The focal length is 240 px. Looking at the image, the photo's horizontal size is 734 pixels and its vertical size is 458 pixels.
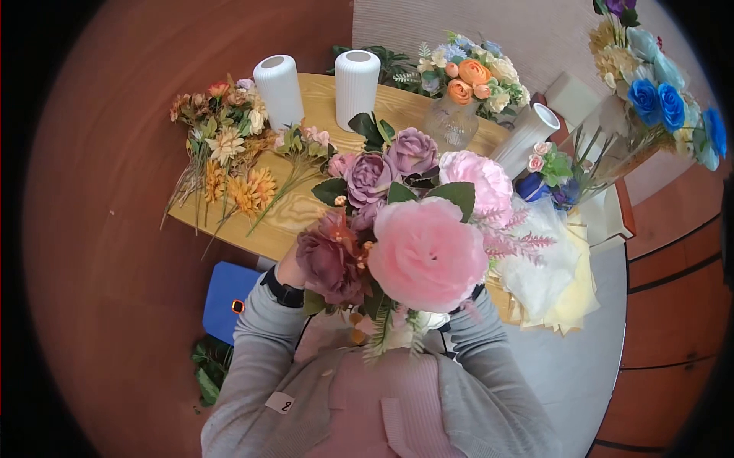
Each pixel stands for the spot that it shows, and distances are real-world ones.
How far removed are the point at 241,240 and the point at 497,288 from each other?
0.566 metres

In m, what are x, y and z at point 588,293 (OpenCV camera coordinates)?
(0.616, 0.186, 0.476)

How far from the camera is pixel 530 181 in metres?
0.515

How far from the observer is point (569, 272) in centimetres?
43.0

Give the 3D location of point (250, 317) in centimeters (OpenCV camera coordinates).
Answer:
(-19.5, 12.8, 29.1)

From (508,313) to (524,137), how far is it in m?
0.400

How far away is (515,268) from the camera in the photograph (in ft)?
1.469

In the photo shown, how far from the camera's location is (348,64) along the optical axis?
0.386 meters

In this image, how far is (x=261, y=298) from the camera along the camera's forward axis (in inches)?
11.20

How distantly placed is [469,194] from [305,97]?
680mm

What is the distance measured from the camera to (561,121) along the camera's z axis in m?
1.140

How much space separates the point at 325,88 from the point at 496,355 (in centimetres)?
78.8

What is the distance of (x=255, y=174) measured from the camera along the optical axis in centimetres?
46.0

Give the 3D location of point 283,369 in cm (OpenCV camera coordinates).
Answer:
(-13.1, 18.3, 25.0)

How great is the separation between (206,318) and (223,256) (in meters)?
0.246

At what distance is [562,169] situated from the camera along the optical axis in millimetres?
419

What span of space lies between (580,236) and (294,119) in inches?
34.37

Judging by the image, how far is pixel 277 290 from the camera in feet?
0.933
